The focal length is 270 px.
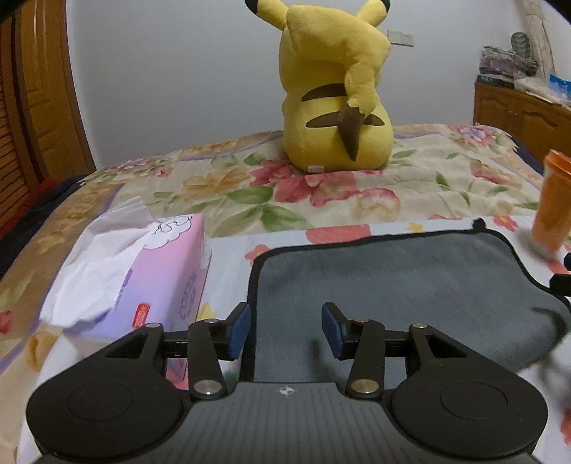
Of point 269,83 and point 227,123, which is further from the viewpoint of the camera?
point 227,123

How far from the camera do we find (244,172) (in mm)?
554

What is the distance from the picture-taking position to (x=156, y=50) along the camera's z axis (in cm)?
104.0

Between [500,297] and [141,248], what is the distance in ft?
1.076

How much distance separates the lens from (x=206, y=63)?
114.5 centimetres

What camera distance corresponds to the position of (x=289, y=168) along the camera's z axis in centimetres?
53.9

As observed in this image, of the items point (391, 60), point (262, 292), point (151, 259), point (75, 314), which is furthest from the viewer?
point (391, 60)

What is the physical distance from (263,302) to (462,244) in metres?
0.231

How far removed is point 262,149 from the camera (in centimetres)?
64.4

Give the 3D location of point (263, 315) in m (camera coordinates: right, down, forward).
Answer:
(-0.020, 0.053, 0.205)

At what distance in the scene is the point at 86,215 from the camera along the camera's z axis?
421 mm

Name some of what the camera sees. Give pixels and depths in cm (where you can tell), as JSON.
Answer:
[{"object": "grey towel", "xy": [399, 278], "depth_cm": 23.0}, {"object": "yellow plush toy", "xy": [335, 92], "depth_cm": 43.1}, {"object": "wooden cabinet", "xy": [517, 110]}, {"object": "pink tissue box", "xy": [142, 282], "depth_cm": 17.5}, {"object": "bed", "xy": [410, 178], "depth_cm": 47.1}]

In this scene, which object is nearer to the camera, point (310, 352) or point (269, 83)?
point (310, 352)

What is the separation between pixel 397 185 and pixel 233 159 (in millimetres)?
395

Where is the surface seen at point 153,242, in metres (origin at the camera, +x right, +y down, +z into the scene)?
(-0.119, -0.005, 0.213)

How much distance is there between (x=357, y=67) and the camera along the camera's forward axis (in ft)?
1.219

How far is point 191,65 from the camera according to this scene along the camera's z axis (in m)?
1.138

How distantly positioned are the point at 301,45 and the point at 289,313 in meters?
0.443
